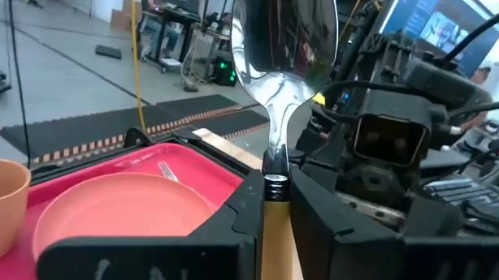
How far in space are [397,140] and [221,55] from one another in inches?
179.64

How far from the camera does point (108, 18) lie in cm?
555.2

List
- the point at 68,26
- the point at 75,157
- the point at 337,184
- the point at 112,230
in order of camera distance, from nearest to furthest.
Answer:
the point at 337,184, the point at 112,230, the point at 75,157, the point at 68,26

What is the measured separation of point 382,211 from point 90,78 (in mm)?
3501

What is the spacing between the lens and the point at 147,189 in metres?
0.469

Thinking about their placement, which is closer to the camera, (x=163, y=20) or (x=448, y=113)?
(x=448, y=113)

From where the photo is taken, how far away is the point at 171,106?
3080 mm

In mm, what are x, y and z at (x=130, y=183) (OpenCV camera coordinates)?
(-208, 77, 459)

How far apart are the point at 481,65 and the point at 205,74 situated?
3781 mm

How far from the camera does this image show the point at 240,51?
119 millimetres

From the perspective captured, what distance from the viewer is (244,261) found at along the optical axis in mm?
42

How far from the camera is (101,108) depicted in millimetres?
2456

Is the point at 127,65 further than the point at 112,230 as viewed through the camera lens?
Yes

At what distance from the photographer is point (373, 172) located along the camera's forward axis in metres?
0.206

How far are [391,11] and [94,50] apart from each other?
14.159ft

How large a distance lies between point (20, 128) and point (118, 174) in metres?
1.958

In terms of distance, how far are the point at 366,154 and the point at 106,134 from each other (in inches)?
88.71

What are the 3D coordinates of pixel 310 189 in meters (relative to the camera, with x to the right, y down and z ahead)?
(0.020, 0.016, 0.087)

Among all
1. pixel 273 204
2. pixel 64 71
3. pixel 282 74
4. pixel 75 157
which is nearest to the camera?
pixel 273 204

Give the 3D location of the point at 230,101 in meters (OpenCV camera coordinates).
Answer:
(-0.290, -0.590, 3.983)

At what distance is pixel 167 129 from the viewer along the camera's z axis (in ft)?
8.263

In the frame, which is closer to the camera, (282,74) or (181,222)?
(282,74)

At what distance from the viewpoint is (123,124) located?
2311 millimetres
